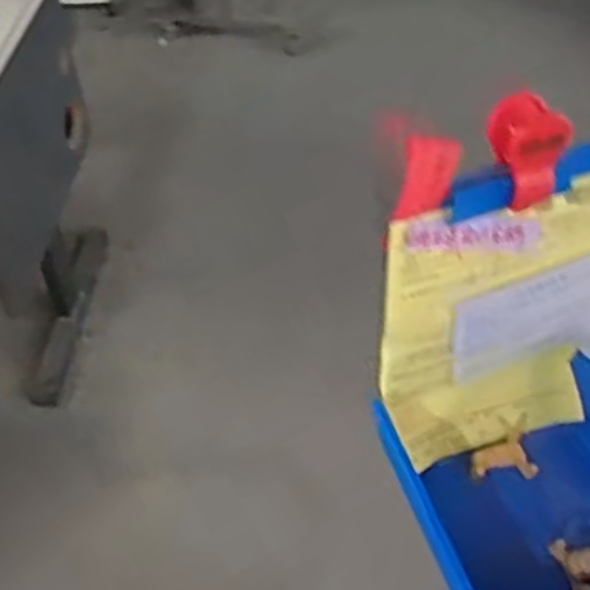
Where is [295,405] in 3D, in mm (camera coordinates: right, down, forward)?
(-2, 268, 1994)

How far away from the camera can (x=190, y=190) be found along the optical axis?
2.17 meters

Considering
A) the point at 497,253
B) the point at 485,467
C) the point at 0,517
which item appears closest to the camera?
the point at 497,253

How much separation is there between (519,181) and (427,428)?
19.7 cm

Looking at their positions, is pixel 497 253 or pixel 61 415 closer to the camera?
pixel 497 253

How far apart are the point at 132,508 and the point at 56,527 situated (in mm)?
181

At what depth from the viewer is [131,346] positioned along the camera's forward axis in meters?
1.96

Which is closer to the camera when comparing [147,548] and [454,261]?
[454,261]

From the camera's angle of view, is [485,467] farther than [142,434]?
No

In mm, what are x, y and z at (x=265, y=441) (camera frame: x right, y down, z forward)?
(-75, 353, 1986)

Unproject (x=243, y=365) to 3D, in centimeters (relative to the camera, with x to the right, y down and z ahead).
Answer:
(-13.1, 17.4, 200.9)

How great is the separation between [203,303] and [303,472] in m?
0.48

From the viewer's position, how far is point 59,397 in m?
1.89

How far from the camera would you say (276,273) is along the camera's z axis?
6.786 feet

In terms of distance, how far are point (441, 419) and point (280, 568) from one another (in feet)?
5.07

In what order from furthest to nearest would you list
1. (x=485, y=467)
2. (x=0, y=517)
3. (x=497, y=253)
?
(x=0, y=517)
(x=485, y=467)
(x=497, y=253)

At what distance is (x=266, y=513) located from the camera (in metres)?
1.98

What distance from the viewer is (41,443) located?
1903mm

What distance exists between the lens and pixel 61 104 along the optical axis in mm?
1767

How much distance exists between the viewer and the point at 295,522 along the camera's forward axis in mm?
1984

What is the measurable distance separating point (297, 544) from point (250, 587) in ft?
0.49

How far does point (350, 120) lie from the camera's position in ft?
6.64

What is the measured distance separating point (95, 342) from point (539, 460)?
1.54m
